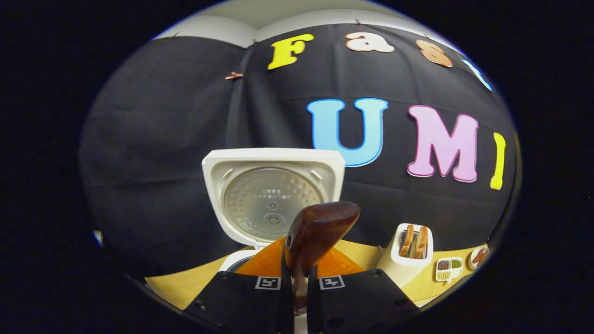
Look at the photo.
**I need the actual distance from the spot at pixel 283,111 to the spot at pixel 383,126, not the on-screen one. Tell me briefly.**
Roughly 0.489 m.

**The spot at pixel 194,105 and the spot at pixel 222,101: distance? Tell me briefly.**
Straight line: 0.221 m.

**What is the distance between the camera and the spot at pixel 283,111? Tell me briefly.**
Looks like 0.711 m.

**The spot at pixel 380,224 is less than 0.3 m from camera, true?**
Nope.

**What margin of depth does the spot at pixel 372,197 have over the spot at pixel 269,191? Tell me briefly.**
by 0.318 m

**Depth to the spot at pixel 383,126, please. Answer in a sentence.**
It's roughly 0.464 m from the lens.

